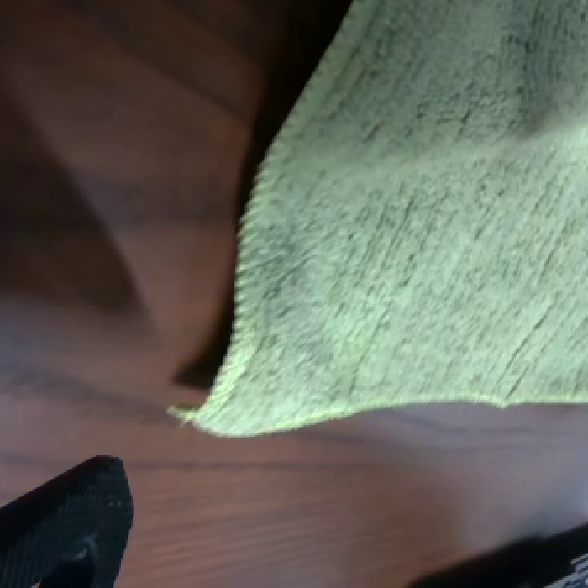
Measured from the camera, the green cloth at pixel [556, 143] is 154 mm away.
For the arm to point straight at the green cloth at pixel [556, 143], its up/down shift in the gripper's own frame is 41 mm up.
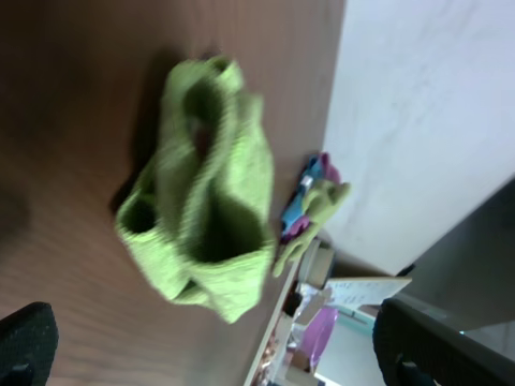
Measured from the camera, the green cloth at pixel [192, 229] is 130 mm away.
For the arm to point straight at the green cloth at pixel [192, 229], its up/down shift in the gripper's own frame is 3 mm up.
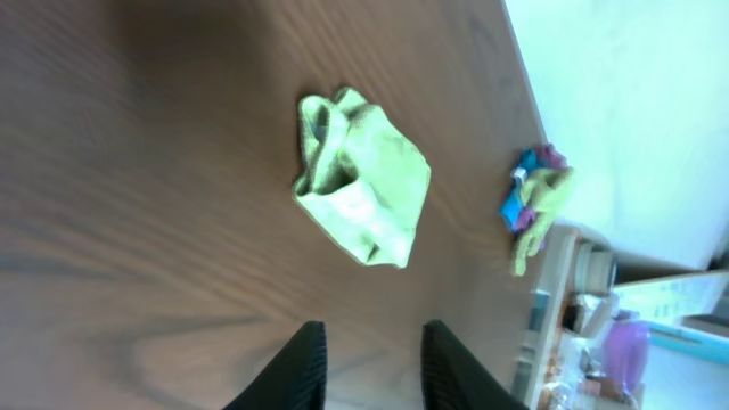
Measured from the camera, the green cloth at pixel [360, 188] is 258 mm away.
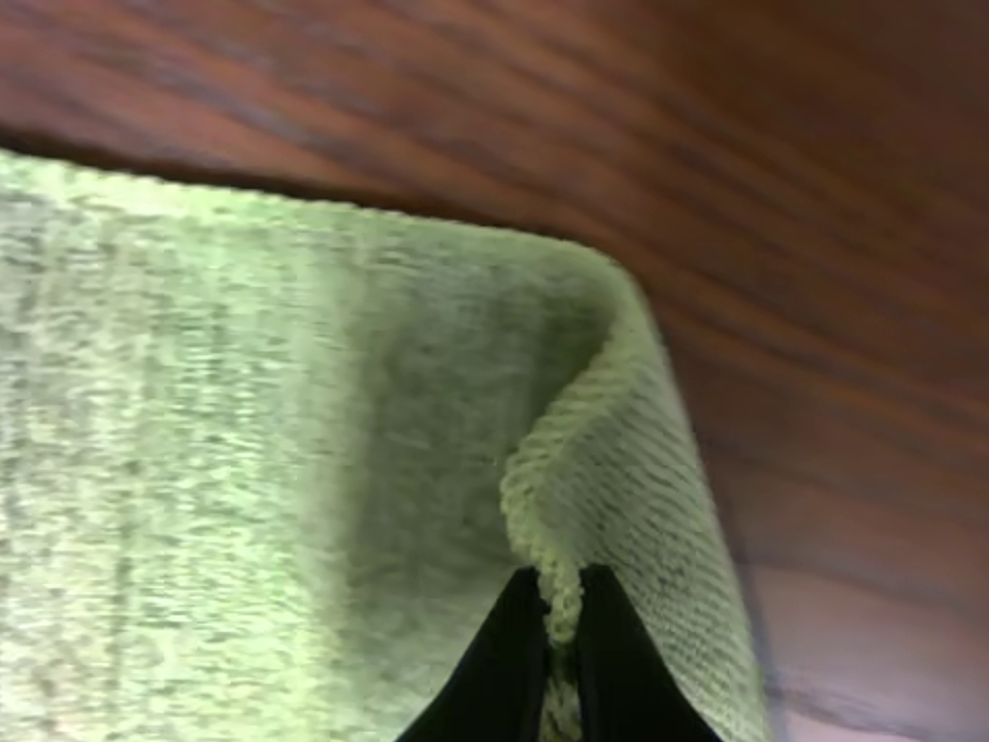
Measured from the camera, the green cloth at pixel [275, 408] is 93 mm away.
